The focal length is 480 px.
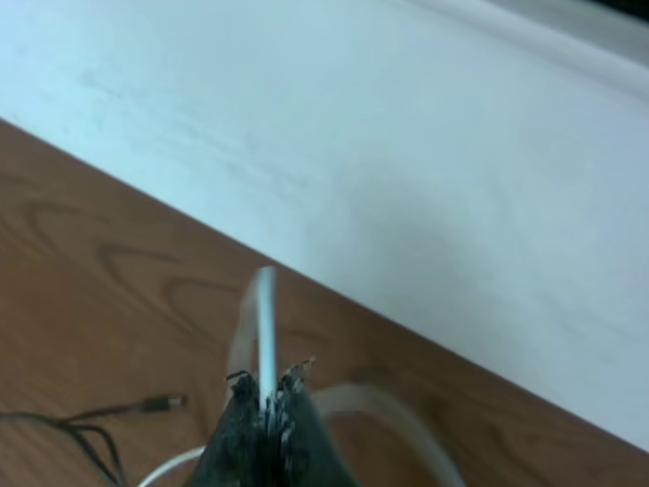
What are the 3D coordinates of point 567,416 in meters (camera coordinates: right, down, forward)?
(0.288, 0.207, 0.618)

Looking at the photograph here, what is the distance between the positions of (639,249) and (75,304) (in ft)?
1.798

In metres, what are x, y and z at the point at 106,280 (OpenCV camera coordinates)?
(-0.255, 0.044, 0.536)

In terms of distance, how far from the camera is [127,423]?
45.4 centimetres

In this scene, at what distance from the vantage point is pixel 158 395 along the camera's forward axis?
48.0 cm

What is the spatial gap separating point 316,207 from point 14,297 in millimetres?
349

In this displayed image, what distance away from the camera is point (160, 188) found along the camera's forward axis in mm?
610

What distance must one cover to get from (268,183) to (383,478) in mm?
333

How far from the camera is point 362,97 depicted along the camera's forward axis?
1.399 ft

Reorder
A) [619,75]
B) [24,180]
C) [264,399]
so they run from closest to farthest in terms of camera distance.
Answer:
[264,399] → [619,75] → [24,180]

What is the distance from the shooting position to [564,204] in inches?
17.06

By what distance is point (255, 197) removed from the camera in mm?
558

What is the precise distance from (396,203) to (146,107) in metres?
0.294

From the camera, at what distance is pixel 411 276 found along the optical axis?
1.830 ft

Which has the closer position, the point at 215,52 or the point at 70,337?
the point at 215,52

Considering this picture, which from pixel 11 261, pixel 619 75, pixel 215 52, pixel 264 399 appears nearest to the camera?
pixel 264 399

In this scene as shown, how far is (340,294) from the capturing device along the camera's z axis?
625mm

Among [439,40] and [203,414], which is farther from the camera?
[203,414]

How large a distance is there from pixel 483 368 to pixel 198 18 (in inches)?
20.06

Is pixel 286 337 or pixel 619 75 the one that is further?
pixel 286 337

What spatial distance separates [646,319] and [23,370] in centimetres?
60.5

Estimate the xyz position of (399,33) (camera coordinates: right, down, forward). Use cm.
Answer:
(5.6, -16.0, 38.0)

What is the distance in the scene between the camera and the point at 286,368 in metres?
0.543
